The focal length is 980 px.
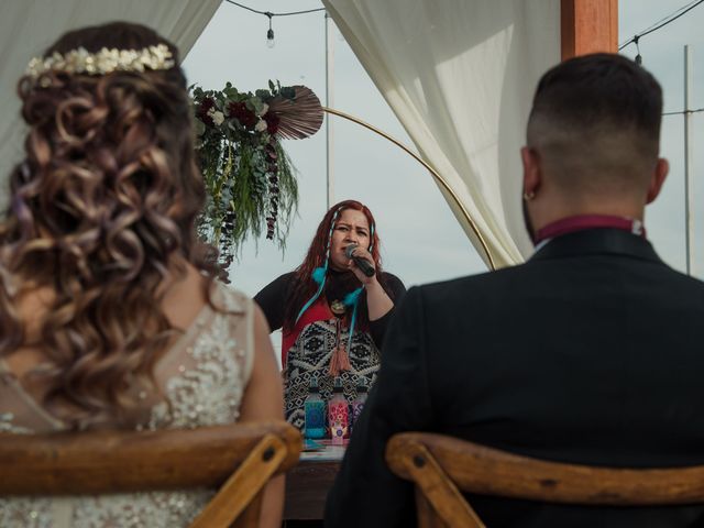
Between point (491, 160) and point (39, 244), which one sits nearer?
point (39, 244)

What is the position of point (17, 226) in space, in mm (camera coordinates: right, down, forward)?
(-486, -55, 1425)

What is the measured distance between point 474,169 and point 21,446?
10.0 feet

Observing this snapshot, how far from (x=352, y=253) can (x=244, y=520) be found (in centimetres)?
288

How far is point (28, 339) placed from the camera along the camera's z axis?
1.40 meters

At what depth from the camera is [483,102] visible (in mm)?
4141

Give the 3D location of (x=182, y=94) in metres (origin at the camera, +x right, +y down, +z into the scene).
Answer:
(-0.26, -0.26, 1.52)

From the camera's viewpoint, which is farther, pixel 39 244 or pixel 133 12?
pixel 133 12

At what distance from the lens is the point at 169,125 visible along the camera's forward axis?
1.48m

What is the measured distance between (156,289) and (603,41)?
282 centimetres

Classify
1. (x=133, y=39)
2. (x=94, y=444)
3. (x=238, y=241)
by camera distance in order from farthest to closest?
(x=238, y=241), (x=133, y=39), (x=94, y=444)

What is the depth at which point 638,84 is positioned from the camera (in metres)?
1.68

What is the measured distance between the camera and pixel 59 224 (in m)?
1.42

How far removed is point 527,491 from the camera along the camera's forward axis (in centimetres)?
136

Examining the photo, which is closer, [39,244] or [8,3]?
[39,244]

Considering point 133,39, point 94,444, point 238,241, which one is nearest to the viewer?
point 94,444

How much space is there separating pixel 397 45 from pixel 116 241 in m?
3.02

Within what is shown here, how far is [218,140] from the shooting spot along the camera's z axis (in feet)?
12.4

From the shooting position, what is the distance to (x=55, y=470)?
50.4 inches

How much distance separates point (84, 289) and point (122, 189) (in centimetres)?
15

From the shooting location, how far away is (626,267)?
5.15ft

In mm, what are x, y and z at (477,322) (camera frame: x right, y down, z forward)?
(196, 91, 1525)

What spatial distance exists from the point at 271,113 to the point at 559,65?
226 centimetres
